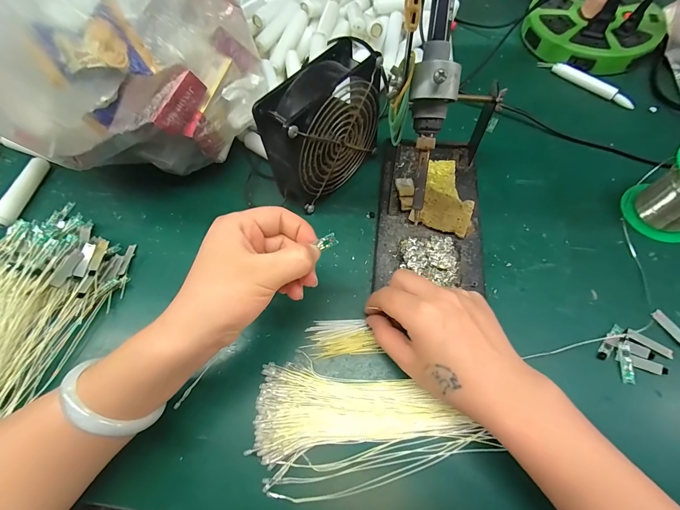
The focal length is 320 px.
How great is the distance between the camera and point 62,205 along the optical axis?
356mm

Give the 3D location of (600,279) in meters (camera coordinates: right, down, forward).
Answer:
(0.239, 0.023, 0.296)

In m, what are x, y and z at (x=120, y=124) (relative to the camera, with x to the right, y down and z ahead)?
(-0.182, -0.108, 0.267)

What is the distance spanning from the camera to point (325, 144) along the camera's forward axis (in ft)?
0.94

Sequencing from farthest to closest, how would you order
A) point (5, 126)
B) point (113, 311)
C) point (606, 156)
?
point (606, 156)
point (113, 311)
point (5, 126)

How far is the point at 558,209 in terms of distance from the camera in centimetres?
33.1

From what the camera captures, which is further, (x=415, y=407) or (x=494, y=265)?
(x=494, y=265)

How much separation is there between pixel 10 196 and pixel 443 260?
0.46m

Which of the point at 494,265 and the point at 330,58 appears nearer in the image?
the point at 330,58

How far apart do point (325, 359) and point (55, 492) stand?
19.5cm

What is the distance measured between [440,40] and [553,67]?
0.31 meters

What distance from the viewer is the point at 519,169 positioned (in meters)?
0.35

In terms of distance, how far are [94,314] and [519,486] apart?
0.38 meters

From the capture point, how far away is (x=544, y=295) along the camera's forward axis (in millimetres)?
293

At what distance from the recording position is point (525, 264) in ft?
1.01

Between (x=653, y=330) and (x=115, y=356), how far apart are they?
41.5cm

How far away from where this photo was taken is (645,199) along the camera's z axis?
1.022 ft

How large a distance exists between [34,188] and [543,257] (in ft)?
1.82

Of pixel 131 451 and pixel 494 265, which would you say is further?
pixel 494 265

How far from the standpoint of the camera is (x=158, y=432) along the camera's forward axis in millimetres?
253

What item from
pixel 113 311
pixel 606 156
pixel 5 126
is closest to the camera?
pixel 5 126

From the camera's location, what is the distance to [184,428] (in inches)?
10.11

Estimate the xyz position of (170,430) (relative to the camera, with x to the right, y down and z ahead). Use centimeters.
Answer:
(-13.4, 13.9, 25.5)
